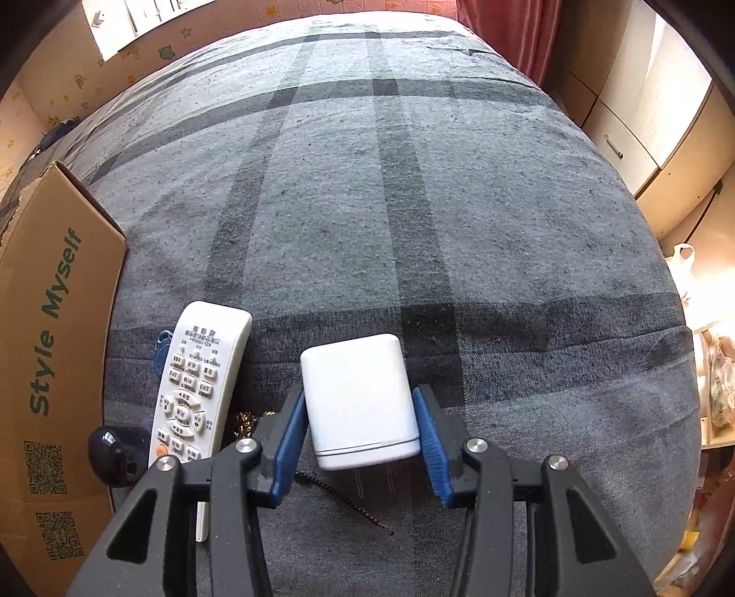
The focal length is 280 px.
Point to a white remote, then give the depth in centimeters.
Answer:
(198,389), 12.3 centimeters

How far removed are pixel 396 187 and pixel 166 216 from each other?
188 millimetres

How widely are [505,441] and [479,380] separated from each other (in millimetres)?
34

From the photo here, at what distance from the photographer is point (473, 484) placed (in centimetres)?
6.3

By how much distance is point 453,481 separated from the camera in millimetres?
65

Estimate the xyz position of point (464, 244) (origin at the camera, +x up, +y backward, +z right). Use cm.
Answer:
(4.4, -15.7, 6.0)

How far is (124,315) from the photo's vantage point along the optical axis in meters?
0.16

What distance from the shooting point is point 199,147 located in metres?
0.22

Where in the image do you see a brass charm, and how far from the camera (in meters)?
(244,420), 0.132 meters

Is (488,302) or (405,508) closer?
(405,508)

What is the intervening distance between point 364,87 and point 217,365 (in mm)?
316

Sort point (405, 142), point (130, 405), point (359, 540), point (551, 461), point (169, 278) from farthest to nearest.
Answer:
point (405, 142) > point (169, 278) > point (130, 405) > point (359, 540) > point (551, 461)

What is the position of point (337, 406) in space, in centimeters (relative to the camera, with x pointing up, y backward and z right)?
(-3.3, -10.2, -0.9)

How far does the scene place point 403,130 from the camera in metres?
0.20

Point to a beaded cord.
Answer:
(345, 500)

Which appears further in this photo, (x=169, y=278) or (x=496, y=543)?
(x=169, y=278)

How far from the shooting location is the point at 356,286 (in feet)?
0.50

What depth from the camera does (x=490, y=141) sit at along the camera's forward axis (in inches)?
7.59

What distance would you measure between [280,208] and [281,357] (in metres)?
0.10

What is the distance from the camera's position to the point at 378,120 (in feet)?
0.69

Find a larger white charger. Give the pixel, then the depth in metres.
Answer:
(358, 398), 0.102 metres
